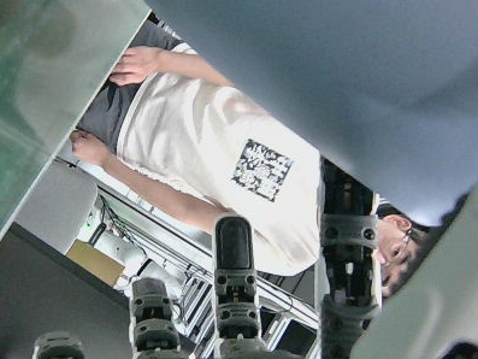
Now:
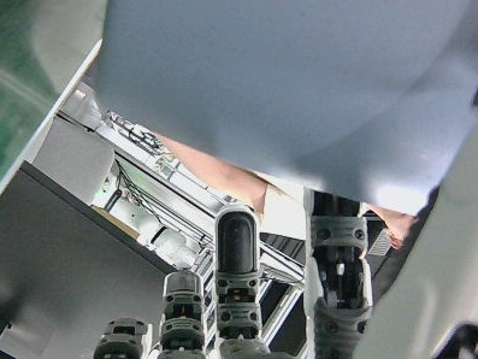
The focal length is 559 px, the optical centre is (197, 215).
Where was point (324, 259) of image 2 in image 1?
moved
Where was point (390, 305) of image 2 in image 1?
on the gripper
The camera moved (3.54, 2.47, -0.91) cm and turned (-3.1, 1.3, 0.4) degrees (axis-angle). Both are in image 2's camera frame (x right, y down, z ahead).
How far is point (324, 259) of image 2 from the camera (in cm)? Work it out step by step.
Match in image 1: it moved, so can't triangulate
Depth ≈ 19.4 cm
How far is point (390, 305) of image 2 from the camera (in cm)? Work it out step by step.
Match in image 1: it moves with the camera, so can't triangulate
Depth ≈ 9.0 cm
